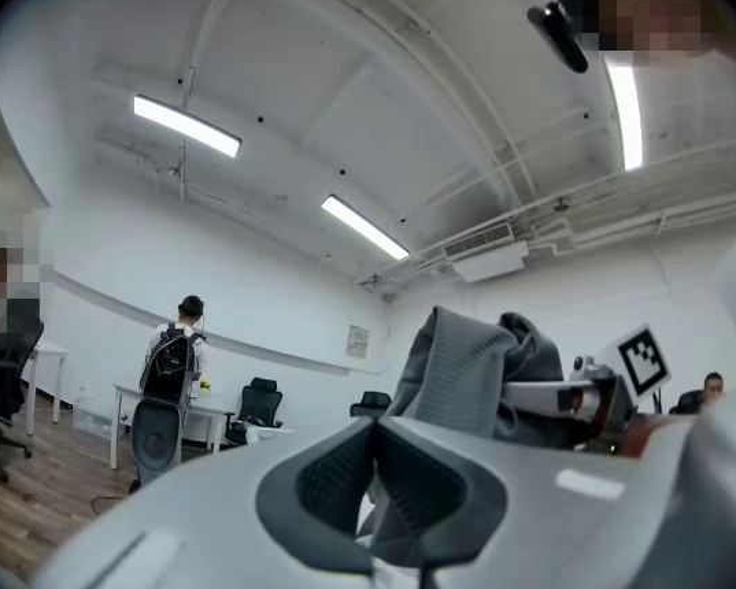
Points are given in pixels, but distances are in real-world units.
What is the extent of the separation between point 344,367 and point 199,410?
90.69 inches

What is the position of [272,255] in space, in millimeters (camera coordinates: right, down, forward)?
(-1436, -603, 2942)

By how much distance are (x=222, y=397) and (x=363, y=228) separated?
2.441m

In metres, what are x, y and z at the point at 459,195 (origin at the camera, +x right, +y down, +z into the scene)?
(1.123, -1.247, 2.327)

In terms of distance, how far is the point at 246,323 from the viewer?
2.497 meters

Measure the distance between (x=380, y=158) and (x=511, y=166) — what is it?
1472 millimetres

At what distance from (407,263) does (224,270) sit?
2.763m

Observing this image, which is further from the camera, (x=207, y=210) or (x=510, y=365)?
(x=207, y=210)

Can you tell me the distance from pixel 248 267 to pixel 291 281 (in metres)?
0.653

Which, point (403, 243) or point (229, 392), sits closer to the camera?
point (229, 392)

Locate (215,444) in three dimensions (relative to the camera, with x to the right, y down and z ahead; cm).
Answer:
(-132.7, 126.4, 127.3)

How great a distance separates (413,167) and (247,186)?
2.087 m

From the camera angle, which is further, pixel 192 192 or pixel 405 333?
pixel 405 333

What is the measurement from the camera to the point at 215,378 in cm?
211.0

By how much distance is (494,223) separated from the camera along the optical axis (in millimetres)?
2316

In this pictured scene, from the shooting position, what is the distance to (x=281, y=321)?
2818 millimetres

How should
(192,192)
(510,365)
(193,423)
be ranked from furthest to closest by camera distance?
(192,192) → (193,423) → (510,365)

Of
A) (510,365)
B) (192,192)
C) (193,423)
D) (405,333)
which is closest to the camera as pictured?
(510,365)

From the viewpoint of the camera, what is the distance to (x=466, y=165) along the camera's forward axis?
6.470 feet

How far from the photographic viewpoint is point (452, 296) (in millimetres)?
3249

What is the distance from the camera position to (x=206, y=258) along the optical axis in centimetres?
232.2

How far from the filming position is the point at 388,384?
136.71 inches

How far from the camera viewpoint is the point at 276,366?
8.685 feet
